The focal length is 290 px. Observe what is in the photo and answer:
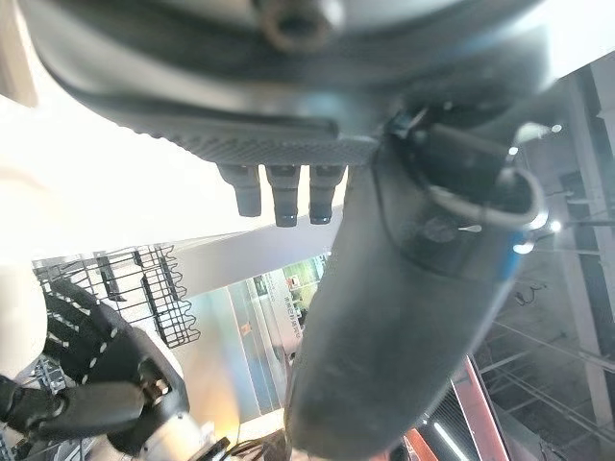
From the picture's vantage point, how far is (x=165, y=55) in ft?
0.149

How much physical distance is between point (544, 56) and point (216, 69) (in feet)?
0.167

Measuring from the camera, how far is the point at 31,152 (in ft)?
0.488

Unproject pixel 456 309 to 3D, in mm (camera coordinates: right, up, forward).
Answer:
(32, -16, 69)

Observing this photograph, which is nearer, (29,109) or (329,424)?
(329,424)

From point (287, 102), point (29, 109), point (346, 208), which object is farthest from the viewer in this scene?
point (29, 109)

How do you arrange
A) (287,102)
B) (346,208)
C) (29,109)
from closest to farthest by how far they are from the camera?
(287,102) < (346,208) < (29,109)

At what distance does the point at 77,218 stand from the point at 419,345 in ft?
0.659

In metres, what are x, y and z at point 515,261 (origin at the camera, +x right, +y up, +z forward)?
(0.042, -0.004, 0.063)

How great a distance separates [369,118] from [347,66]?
0.012 meters

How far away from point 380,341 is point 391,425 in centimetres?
3.6

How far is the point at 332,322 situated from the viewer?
0.084 m

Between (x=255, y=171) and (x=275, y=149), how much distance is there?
45mm

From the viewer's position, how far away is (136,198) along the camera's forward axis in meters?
0.254

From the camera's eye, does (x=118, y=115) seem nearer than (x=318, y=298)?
Yes

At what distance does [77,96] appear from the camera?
2.13 inches

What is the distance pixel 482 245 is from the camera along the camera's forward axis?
0.202 feet

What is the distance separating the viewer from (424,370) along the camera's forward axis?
0.080 meters

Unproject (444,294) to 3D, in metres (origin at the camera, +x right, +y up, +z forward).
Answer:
(0.029, -0.012, 0.068)

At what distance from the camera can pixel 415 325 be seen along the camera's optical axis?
0.074m

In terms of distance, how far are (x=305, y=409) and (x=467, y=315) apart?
2.67 inches

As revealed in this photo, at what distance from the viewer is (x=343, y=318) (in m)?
0.080

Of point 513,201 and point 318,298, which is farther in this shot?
point 318,298
